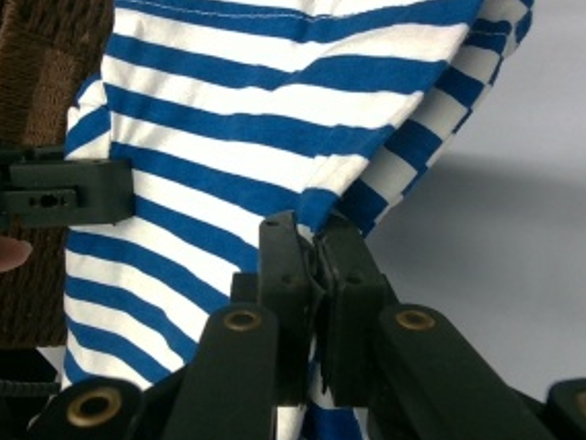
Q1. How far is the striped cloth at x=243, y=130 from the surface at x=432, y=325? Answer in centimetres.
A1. 8.7

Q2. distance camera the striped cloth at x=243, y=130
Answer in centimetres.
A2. 13.5

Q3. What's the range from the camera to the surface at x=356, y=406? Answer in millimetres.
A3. 78

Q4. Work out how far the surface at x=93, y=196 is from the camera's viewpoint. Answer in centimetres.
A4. 15.1

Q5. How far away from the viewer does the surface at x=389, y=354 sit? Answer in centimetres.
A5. 6.5

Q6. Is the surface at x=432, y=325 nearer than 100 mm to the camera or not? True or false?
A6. True.

